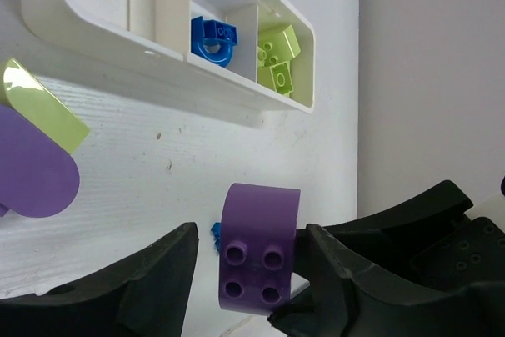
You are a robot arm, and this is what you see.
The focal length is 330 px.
If the photo were rotated a quarter turn clockwise, would the yellow-green block seen at (22,93) end up nearer the bottom or top?

top

From which side should air be blown at the yellow-green block seen at (22,93) to move it away from the photo's middle, left or right?

right

